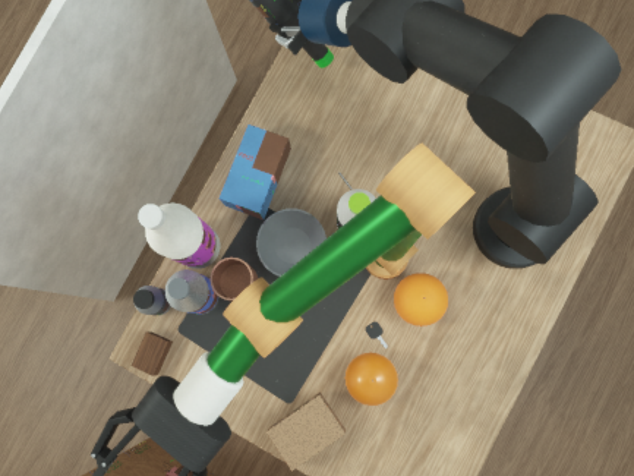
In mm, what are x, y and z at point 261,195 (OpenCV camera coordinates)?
(-87, -67, 1079)

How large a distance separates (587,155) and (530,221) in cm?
28.9

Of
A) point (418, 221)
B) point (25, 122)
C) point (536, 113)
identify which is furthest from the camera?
point (25, 122)

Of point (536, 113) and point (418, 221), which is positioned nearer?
point (418, 221)

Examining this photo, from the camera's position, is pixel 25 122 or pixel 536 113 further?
pixel 25 122

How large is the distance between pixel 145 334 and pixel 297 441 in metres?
0.291

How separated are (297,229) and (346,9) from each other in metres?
0.368

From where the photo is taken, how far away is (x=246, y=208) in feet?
3.533

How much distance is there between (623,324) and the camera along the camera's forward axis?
1.927m

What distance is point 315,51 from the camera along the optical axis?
3.579ft

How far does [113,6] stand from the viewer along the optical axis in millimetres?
1188

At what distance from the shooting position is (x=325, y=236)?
3.610 feet

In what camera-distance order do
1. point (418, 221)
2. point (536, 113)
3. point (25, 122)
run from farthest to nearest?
point (25, 122) → point (536, 113) → point (418, 221)

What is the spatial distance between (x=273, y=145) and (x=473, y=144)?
1.079 feet

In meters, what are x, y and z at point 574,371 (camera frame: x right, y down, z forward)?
(0.686, 0.356, 1.913)

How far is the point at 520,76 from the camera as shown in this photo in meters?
0.657

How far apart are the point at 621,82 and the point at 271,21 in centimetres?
135.5

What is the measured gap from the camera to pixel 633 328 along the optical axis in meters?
1.925

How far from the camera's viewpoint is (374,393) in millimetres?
1030

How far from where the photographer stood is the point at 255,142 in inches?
42.94

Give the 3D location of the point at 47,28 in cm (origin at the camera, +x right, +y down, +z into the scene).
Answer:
(-41.7, -32.5, 104.0)

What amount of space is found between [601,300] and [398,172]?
1577 mm
